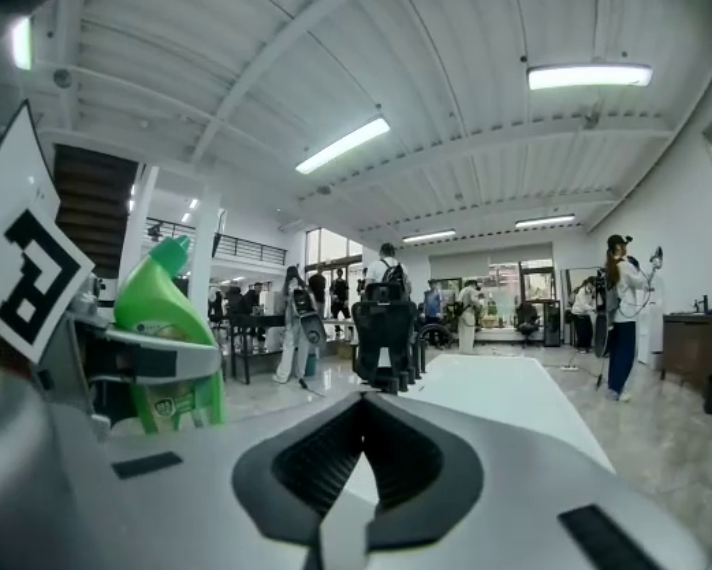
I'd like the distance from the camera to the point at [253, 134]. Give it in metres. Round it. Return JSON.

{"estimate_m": 2.0}

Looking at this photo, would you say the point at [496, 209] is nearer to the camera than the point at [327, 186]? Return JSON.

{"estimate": false}

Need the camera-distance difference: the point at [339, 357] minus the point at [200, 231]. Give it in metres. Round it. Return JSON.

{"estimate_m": 1.7}

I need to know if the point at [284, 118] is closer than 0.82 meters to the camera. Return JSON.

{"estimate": false}

